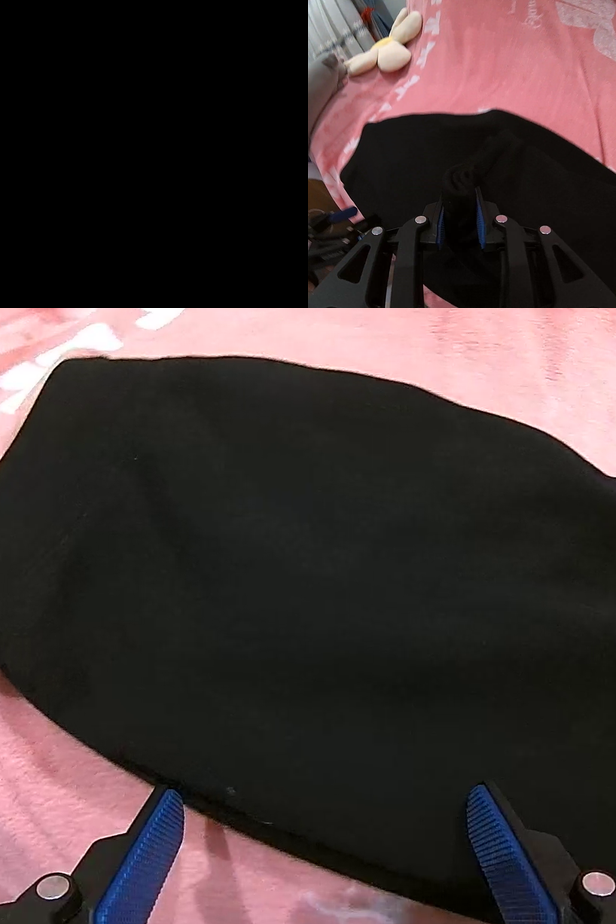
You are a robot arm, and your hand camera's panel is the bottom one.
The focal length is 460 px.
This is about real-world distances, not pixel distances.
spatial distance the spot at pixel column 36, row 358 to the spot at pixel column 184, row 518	30 cm.
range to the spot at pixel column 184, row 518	16 cm.
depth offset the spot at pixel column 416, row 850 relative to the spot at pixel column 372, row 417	-7 cm.
